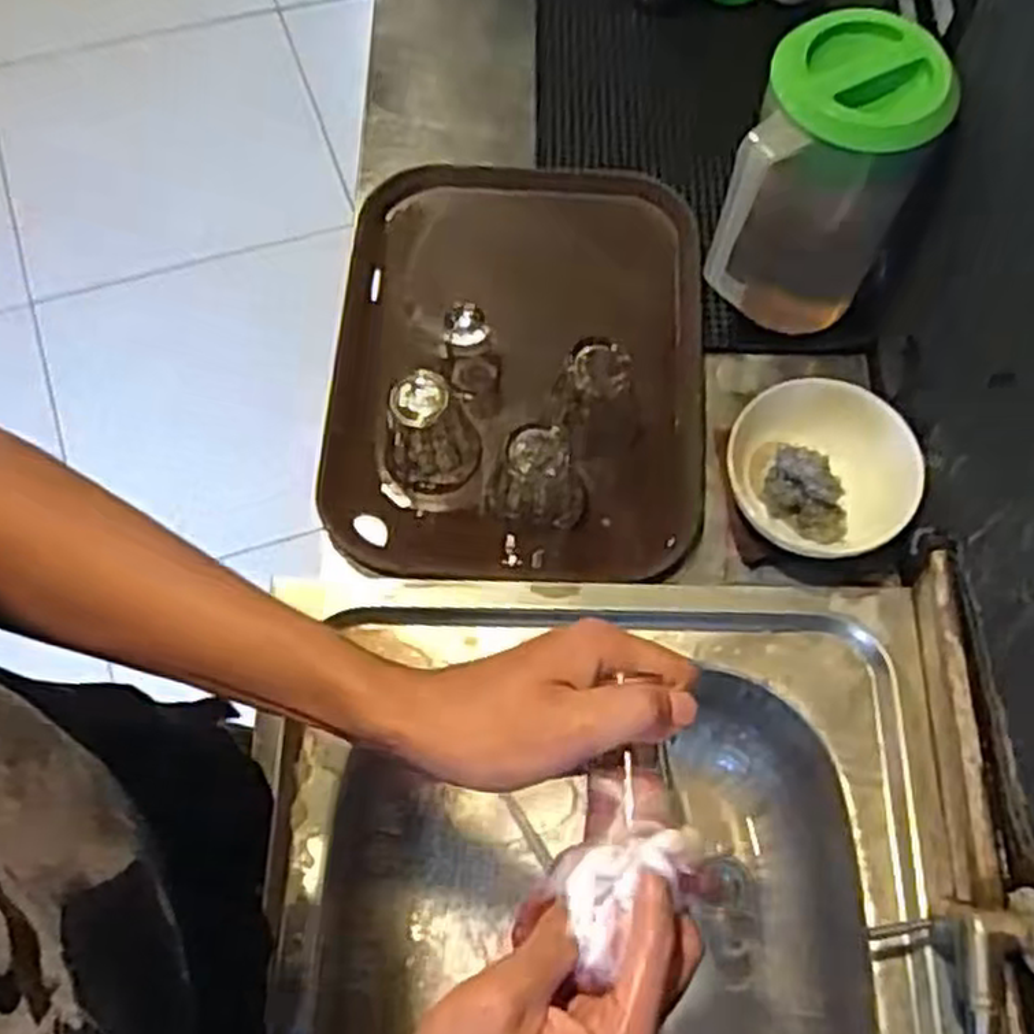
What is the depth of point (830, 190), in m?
0.699
